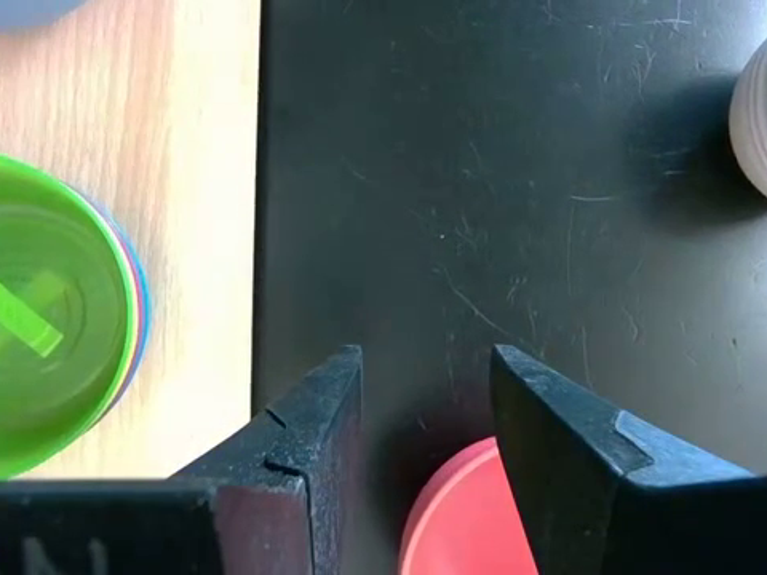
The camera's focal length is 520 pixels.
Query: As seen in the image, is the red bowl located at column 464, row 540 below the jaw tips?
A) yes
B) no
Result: A) yes
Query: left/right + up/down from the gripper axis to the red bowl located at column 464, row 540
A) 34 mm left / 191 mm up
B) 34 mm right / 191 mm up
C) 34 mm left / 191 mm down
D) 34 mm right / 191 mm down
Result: D) 34 mm right / 191 mm down
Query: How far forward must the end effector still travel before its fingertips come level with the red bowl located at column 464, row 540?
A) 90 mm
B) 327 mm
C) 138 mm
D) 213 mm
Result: C) 138 mm
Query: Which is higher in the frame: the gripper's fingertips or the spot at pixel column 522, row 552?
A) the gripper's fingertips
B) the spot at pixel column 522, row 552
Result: A) the gripper's fingertips
